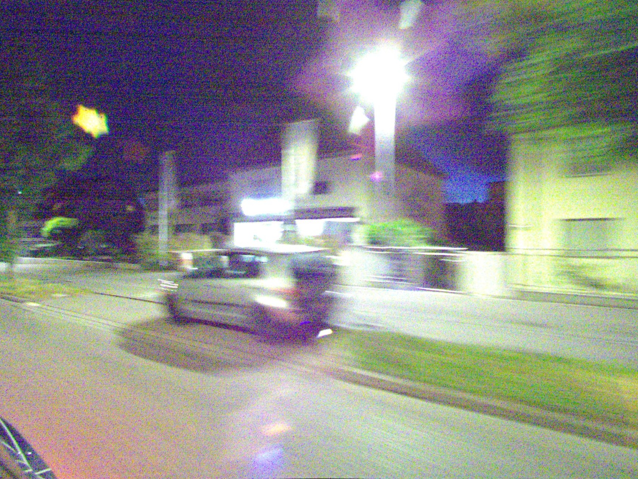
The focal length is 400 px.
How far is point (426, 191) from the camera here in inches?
993

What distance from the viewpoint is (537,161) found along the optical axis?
48.8ft

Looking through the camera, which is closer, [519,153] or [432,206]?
[519,153]

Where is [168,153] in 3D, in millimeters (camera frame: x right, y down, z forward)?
(-7652, -4270, 20409)

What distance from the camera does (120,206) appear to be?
53617mm

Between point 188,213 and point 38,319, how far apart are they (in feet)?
87.5

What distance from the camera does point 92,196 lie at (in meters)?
51.1

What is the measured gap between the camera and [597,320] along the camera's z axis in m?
6.97

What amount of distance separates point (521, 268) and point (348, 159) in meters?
11.6

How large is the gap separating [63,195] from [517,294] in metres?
60.1

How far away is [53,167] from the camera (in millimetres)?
14733

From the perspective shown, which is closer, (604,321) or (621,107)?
(621,107)

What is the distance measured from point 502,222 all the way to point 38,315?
3214 centimetres

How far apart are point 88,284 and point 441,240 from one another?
14282 mm

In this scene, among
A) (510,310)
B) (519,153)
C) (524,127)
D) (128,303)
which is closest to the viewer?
(524,127)

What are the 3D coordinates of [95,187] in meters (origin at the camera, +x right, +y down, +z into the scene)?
(-28.83, -6.56, 52.02)

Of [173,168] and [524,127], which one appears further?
[173,168]

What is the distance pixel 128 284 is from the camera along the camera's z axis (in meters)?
14.4

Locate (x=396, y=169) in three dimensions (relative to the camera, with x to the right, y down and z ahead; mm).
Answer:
(4276, -3764, 21907)

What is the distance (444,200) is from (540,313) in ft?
68.7

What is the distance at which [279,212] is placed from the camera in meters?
20.5

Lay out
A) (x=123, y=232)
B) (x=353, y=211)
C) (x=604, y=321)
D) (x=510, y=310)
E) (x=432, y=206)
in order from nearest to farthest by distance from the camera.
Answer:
(x=604, y=321)
(x=510, y=310)
(x=353, y=211)
(x=432, y=206)
(x=123, y=232)

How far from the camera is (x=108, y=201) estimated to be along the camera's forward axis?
172ft
